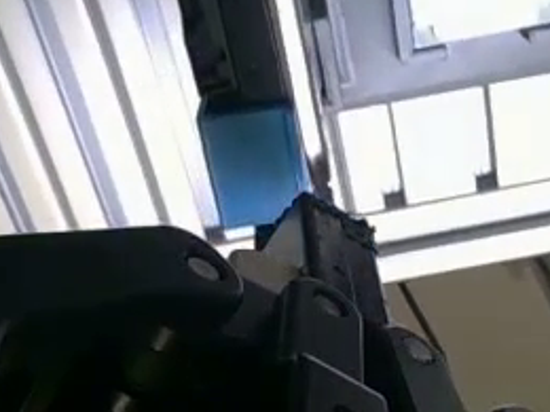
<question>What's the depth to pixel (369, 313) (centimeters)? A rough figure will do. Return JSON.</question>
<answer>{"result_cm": 13}</answer>
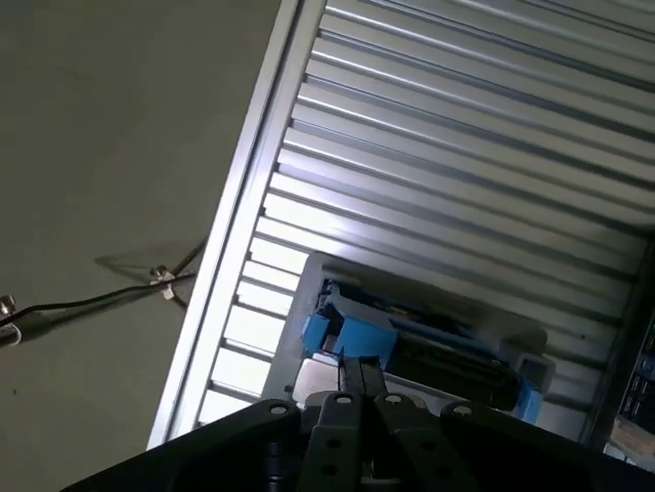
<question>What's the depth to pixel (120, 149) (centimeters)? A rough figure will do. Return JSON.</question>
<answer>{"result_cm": 115}</answer>
